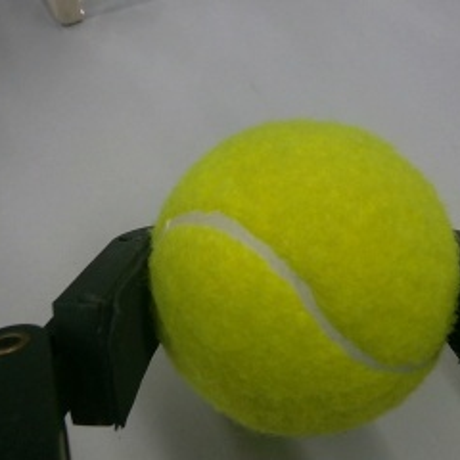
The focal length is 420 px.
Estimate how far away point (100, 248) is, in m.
0.146
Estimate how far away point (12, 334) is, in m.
0.065
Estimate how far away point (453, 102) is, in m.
0.190
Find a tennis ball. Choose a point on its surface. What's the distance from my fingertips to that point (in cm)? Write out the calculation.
Where the fingertips would meet: at (294, 253), depth ≈ 11.2 cm
Tennis ball: at (305, 263), depth ≈ 6.4 cm
Forward = object depth − fingertip depth = 6.4 − 11.2 = -4.8 cm
Right of the fingertips ≈ -0.2 cm
Down from the fingertips ≈ -0.1 cm
Distance = √(forward² + right² + down²) = √((-4.8)² + (-0.2)² + (-0.1)²) = 4.8 cm
